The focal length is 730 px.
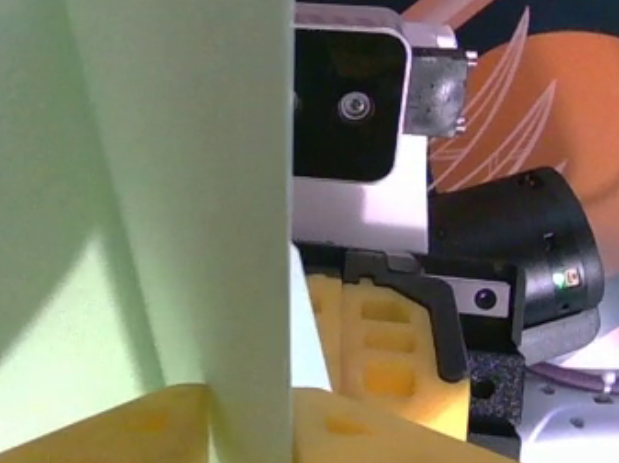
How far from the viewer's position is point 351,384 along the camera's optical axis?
145 mm

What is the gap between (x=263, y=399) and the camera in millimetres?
88

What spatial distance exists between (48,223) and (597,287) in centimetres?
21.6

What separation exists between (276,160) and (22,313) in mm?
69

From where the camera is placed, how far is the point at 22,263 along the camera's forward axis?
0.12 metres

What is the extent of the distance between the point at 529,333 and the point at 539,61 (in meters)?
0.46

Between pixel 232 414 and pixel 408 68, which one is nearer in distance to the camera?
pixel 232 414

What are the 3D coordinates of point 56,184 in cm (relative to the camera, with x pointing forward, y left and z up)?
(12.6, 4.5, 0.8)

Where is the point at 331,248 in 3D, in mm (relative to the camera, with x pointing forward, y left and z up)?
(194, -5, -4)

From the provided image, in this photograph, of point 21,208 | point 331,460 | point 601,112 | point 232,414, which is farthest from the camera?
point 601,112

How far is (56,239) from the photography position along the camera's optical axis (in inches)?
4.97

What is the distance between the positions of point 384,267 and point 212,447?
0.09 meters

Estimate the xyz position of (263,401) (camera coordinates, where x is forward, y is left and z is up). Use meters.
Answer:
(0.088, 0.006, -0.020)

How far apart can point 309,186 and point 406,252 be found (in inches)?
1.45

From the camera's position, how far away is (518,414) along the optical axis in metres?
0.20

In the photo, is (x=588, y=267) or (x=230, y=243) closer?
(x=230, y=243)

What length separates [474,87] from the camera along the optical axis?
69.0cm

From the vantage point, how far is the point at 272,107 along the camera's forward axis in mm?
76

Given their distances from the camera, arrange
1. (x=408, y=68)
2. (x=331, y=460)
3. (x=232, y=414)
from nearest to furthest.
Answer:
(x=331, y=460) → (x=232, y=414) → (x=408, y=68)

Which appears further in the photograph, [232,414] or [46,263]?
[46,263]

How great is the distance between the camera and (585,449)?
1.046ft

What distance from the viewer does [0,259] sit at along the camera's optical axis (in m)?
0.12

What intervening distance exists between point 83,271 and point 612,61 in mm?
653
